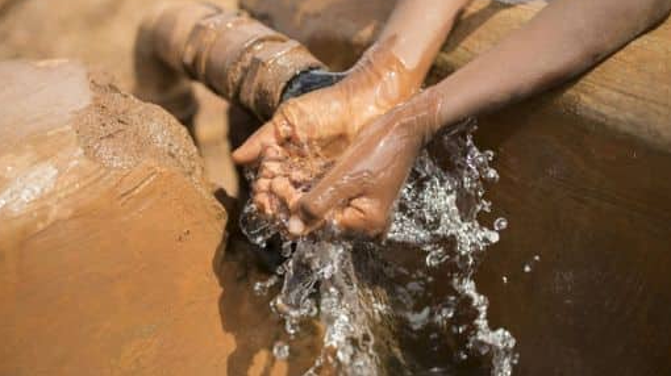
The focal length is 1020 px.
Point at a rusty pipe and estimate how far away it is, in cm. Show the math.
Pixel: (223, 58)
Edges: (136, 40), (336, 79)
Size in pixels = √((336 − 136)² + (79 − 40)²) = 204 px
Physical size ≈ 18.0 cm
Depth = focal length × physical size / size in pixels = 1020 × 18.0 / 204 = 90.0 cm
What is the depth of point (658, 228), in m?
0.67
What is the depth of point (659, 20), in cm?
72.8
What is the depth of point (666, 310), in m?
0.68
